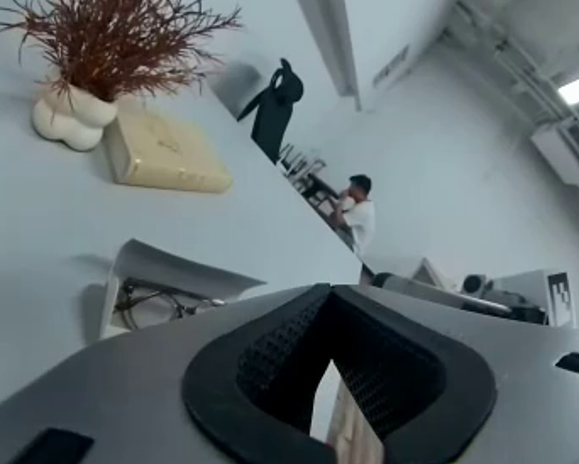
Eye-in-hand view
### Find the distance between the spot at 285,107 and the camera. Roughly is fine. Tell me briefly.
Roughly 1.3 m.

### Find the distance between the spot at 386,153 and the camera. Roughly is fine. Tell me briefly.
Roughly 3.0 m.

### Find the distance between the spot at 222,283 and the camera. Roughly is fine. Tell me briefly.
Roughly 0.3 m.

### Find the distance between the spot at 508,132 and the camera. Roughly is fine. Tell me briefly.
Roughly 2.4 m.

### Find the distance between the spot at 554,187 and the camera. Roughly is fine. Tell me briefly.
Roughly 2.4 m.

